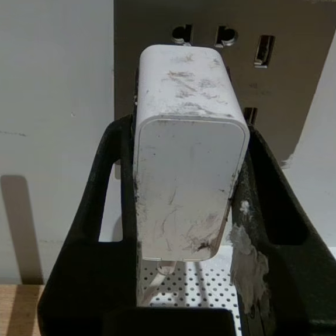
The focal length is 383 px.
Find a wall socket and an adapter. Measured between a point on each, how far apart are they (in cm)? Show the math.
Wall socket: at (275, 17), depth ~ 15.3 cm
Adapter: at (186, 153), depth ~ 10.0 cm
Difference in the image plane ~ 6.7 cm
Depth difference = 15.3 - 10.0 = 5.3 cm
Straight-line distance = sqrt(difference in the image plane**2 + depth difference**2) = sqrt(6.7**2 + 5.3**2) = 8.5 cm
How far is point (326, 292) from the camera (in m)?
0.070
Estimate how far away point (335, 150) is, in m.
0.206
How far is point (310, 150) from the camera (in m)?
0.206
